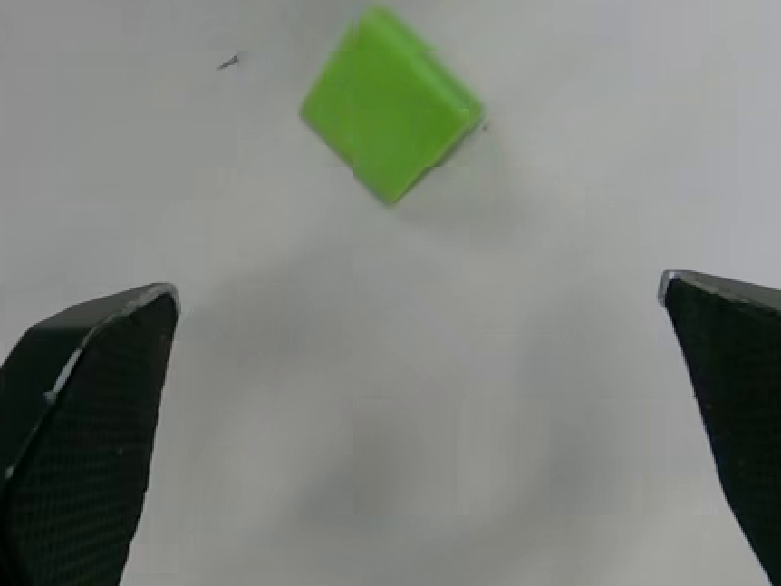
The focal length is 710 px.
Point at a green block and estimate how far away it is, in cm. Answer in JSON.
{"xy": [390, 104], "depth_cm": 14.3}
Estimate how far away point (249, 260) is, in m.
0.146
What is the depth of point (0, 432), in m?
0.061
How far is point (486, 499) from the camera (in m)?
0.141
